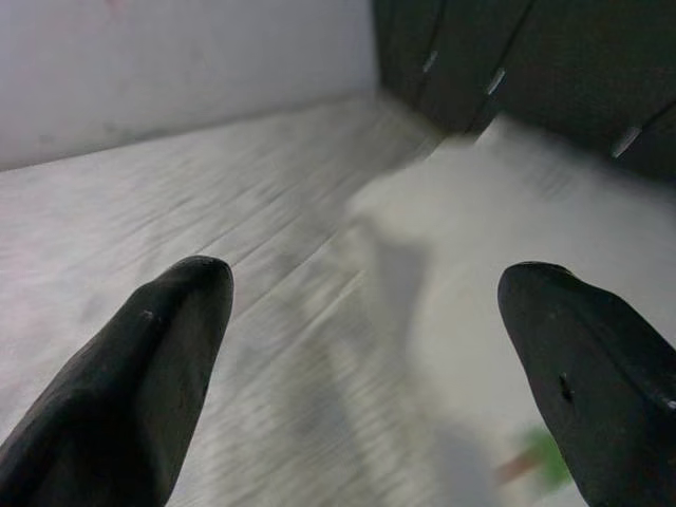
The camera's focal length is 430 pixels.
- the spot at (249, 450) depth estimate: 43.0 centimeters
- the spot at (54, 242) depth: 85.8 centimeters
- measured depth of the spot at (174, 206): 89.7 centimeters
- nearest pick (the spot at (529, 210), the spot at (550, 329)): the spot at (550, 329)
